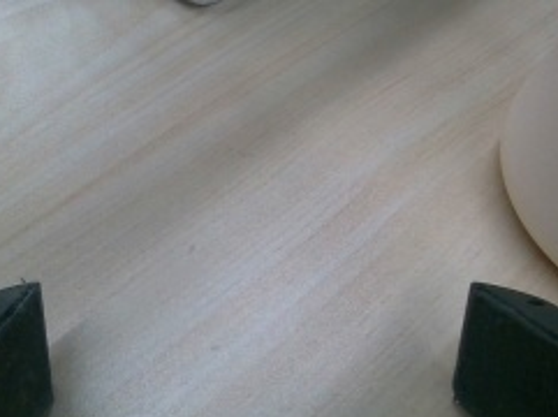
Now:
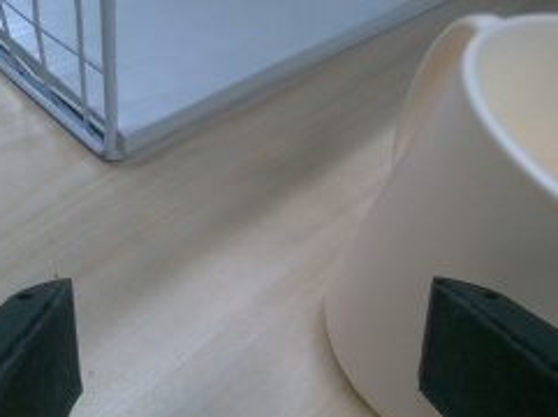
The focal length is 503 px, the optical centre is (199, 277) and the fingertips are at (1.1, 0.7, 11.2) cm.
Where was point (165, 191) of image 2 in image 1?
[268, 36]
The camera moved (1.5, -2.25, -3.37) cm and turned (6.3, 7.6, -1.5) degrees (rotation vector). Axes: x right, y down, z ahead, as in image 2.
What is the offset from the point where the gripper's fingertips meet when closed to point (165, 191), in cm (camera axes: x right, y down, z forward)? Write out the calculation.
In image 1: (268, 36)
Lens distortion: small
Without the rotation = (268, 36) rotated by (-6.3, -7.6, 1.5) degrees = (204, 104)
Parallax in y = 104 - 191 = -87 px
Pixels from centre = 104 - 277 = -173 px
Depth = (focal length · move down - pixels from centre · move ahead) / parallax = (503 · (-2.25) - (-173) · (-3.37)) / (-87) = (-1131.75 - 583.01) / (-87) = -1714.76 / (-87) = 19.7 cm
Right of the camera = (x - centre x) · depth / focal length = (165 - 199) · 19.7 / 503 = -1.3 cm
Down from the camera = (y - centre y) · depth / focal length = (191 - 277) · 19.7 / 503 = -3.4 cm
From the fingertips = (right, down, depth) - fingertips = (-1.3, -3.4, 19.7) - (1.1, 0.7, 11.2) = (-2.4, -4.1, 8.5) cm
Between the fingers? no
